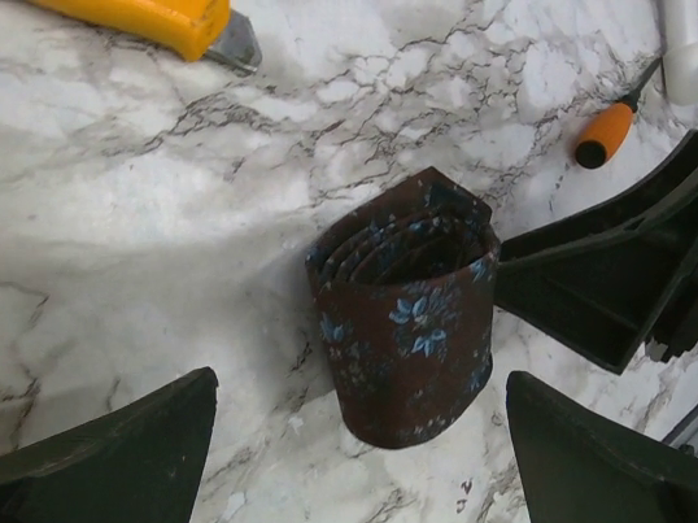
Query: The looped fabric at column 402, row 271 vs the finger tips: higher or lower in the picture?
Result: higher
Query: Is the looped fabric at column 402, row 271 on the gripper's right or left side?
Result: right
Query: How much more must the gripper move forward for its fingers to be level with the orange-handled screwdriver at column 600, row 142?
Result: 24 centimetres
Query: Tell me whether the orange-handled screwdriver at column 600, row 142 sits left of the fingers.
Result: nope
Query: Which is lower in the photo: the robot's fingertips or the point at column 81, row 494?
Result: the point at column 81, row 494
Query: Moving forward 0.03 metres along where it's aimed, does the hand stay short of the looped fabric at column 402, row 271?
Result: yep
